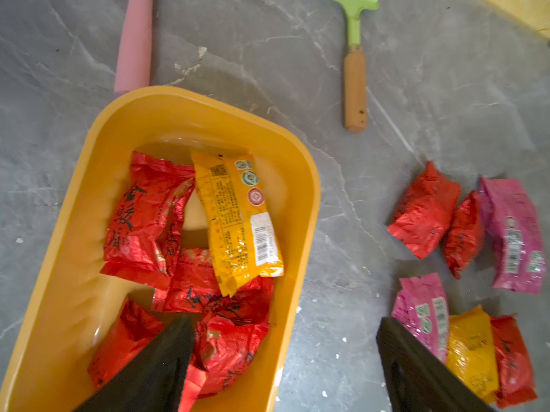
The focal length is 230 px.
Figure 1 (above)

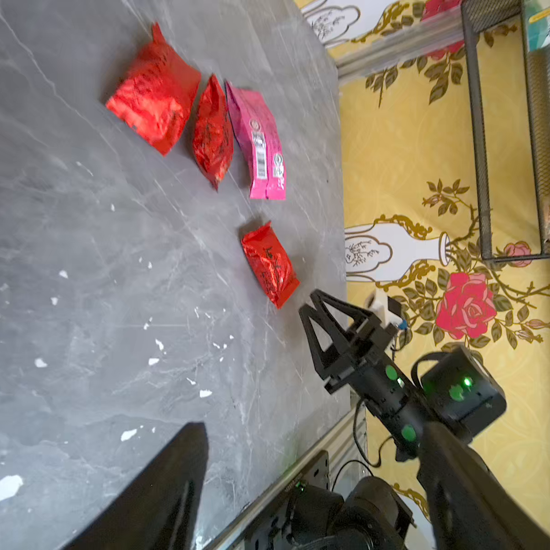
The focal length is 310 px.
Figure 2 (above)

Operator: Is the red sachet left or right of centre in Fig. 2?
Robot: left
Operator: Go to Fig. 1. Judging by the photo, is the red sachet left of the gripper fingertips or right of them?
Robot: right
